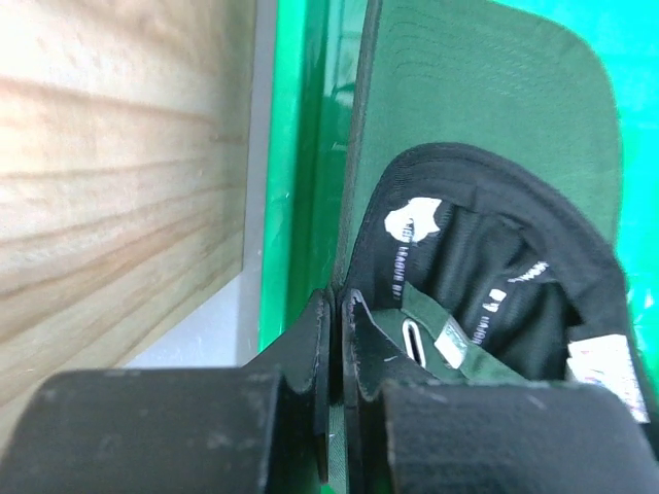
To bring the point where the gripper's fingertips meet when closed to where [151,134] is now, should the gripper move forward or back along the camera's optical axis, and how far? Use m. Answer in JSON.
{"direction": "back", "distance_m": 0.027}

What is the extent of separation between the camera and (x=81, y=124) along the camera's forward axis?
3.66 inches

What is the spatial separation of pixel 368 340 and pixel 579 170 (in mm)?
170

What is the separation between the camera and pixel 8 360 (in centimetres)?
8.1

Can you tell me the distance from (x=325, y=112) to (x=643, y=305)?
0.205 meters

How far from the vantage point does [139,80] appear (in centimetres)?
11.2

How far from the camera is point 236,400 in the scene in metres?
0.033

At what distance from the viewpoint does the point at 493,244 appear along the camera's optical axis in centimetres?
21.2

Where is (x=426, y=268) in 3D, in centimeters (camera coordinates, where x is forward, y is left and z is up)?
(21.3, -4.9, -1.1)

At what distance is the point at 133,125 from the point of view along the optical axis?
11.2cm

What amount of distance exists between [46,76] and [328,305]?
0.291ft

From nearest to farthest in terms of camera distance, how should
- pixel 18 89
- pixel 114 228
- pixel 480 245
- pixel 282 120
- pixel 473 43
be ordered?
pixel 18 89 → pixel 114 228 → pixel 282 120 → pixel 473 43 → pixel 480 245

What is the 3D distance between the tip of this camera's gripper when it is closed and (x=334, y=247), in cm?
7.7

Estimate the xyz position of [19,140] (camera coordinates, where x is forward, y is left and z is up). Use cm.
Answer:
(7.7, 6.1, 2.1)

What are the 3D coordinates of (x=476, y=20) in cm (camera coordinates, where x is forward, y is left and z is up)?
(18.7, -6.6, 10.7)

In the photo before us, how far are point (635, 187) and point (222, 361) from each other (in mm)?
252

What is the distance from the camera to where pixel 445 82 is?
19.2 cm

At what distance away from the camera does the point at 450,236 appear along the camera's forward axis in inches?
8.29

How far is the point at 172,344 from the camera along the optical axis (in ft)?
0.803

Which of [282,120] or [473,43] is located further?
[473,43]

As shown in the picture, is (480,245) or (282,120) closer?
(282,120)

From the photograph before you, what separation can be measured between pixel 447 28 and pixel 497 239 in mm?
107

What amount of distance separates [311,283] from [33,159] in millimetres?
157

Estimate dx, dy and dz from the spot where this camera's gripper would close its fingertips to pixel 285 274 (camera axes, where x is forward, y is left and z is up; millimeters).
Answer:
(18, 21, 8)

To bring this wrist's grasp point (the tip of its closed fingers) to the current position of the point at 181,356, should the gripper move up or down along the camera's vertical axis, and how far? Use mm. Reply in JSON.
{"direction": "down", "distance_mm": 48}

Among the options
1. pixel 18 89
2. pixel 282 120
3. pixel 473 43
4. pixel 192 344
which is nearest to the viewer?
pixel 18 89

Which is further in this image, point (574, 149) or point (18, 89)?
point (574, 149)
